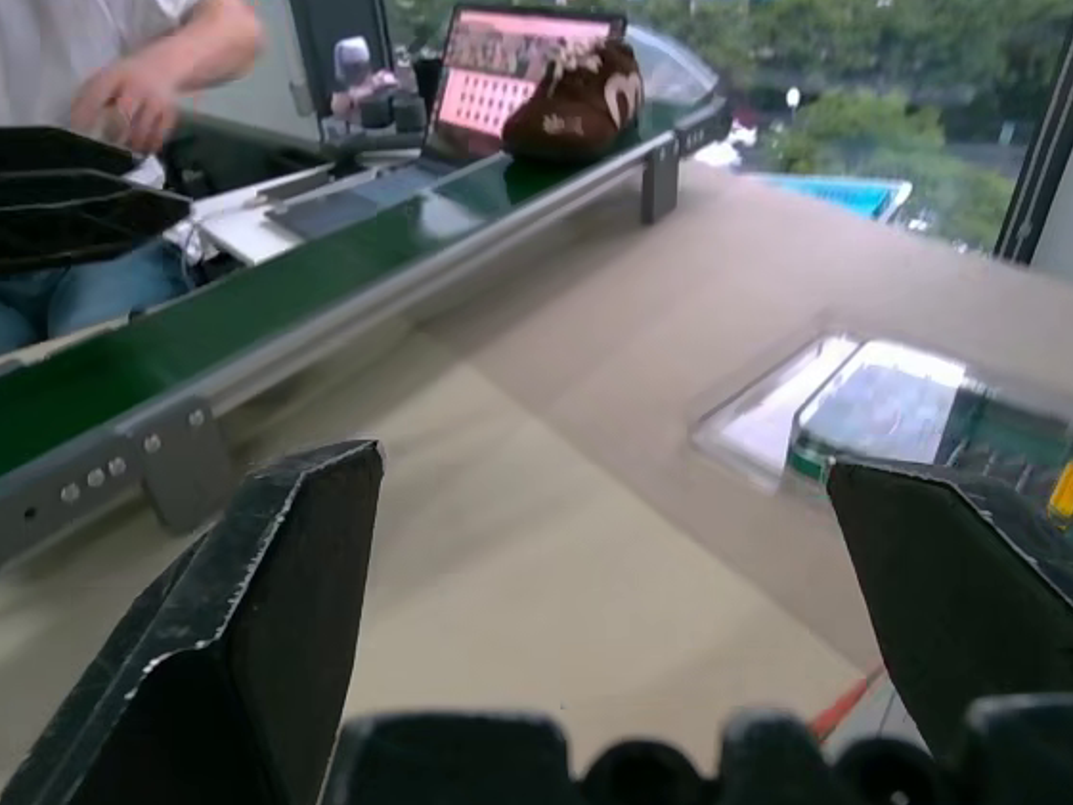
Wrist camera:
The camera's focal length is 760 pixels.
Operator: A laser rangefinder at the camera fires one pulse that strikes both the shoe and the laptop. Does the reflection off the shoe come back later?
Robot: No
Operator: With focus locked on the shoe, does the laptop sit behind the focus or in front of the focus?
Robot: Behind the focus
